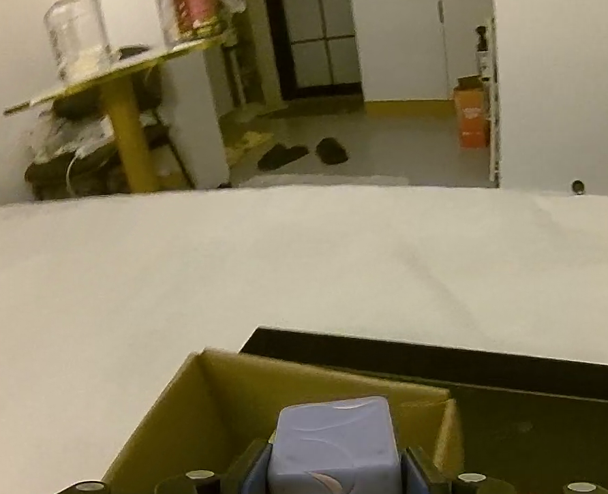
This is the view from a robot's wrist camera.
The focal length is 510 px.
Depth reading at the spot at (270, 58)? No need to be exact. 10 ft.
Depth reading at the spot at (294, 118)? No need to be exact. 9 ft.
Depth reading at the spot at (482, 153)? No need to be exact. 6 ft.
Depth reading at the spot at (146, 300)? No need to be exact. 2 ft.
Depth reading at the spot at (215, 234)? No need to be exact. 2 ft.
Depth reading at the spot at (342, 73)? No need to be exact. 10 ft.
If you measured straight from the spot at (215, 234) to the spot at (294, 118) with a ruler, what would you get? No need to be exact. 7 ft.
